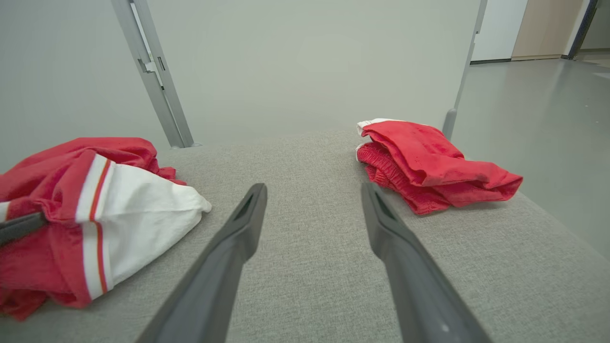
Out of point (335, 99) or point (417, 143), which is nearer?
point (417, 143)

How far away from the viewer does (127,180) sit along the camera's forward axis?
0.685 ft

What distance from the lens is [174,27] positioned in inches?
23.27

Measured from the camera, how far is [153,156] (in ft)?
0.93

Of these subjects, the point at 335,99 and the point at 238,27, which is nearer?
the point at 238,27

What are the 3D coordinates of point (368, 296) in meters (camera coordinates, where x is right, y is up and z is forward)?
(0.051, -0.101, 0.189)

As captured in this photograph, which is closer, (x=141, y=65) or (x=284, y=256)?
(x=284, y=256)

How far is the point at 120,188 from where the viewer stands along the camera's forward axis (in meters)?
0.20

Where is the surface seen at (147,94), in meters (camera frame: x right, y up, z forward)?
(-0.448, 0.221, 0.662)

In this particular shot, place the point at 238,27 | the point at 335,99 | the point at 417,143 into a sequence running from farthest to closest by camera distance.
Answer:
the point at 335,99
the point at 238,27
the point at 417,143

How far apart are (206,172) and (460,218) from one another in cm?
33.2

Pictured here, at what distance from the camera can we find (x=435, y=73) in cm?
79.5

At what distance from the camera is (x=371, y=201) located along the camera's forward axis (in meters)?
0.09

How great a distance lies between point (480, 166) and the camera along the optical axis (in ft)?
0.81

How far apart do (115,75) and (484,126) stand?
2129mm

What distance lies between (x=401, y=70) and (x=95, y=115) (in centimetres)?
94.5

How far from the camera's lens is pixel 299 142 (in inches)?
16.88

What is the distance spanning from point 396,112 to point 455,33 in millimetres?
299

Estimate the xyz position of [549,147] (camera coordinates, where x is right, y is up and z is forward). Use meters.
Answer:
(1.532, 0.146, 1.403)

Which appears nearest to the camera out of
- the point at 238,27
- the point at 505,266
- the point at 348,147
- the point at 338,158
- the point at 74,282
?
the point at 74,282

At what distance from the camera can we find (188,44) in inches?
24.31

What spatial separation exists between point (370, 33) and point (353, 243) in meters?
0.68

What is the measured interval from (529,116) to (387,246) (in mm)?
2472
